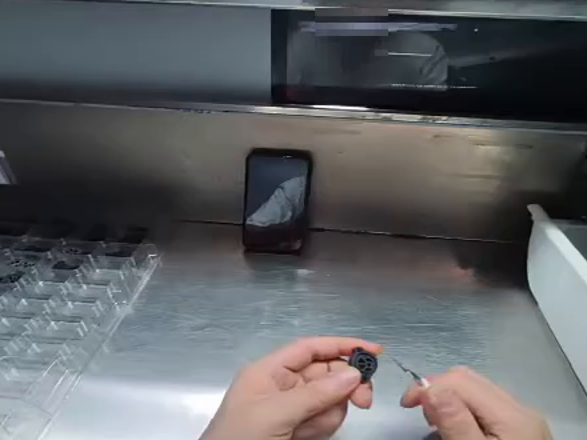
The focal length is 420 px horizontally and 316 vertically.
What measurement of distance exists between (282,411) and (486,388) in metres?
0.132

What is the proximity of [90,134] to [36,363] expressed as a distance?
0.348 metres

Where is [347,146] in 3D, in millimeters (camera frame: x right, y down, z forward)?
(61, -110, 484)

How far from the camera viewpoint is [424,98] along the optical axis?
102.2 cm

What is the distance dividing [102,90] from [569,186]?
0.565m

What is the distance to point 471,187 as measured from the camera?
1.681 feet

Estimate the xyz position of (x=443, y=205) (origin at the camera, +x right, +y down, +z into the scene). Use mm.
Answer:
(191, -24, 537)

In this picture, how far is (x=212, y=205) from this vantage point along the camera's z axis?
552 mm

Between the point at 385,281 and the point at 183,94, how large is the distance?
37.0 centimetres

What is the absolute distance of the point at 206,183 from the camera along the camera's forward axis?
54.1 cm

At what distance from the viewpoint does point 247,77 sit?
0.479m

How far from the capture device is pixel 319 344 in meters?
0.284

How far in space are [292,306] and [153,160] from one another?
29.8 centimetres

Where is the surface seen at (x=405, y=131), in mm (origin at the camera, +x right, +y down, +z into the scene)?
(120, -124, 457)

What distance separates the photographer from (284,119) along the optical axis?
48.4 centimetres

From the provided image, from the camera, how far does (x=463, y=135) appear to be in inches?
18.06

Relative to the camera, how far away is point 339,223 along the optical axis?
22.73 inches
